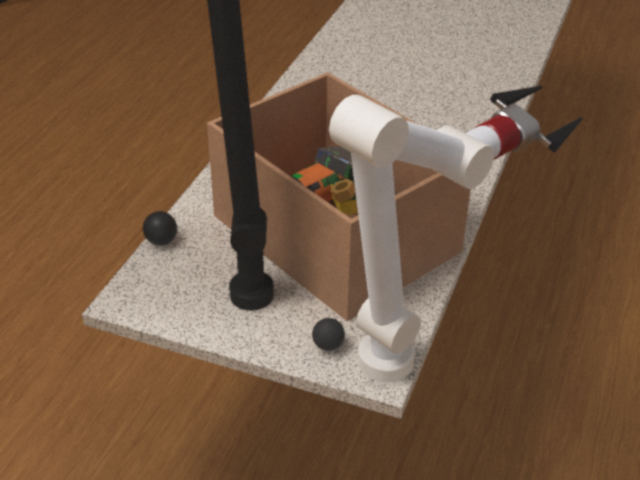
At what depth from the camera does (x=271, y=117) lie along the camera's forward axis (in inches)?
74.20

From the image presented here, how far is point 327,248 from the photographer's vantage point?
1.64 metres

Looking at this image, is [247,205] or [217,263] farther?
[217,263]

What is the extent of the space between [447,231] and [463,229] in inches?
1.98

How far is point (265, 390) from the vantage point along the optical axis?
2.40 m

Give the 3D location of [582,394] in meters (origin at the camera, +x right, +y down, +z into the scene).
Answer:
(0.657, 0.387, 2.396)

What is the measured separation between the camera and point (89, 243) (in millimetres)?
2838

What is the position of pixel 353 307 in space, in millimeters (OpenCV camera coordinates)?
(59, 119, 1685)

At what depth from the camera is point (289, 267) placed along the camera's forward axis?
177.4 cm

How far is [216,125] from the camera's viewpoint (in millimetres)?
1782

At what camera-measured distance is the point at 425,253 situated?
1.76m

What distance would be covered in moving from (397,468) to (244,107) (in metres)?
1.08

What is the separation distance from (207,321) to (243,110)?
41.5cm

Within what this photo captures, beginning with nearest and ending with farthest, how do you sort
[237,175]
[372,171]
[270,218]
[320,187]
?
[372,171] → [237,175] → [270,218] → [320,187]

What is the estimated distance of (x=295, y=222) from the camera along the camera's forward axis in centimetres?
169.0

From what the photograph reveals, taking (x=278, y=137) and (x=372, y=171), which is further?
(x=278, y=137)

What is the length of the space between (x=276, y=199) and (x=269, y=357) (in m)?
0.28
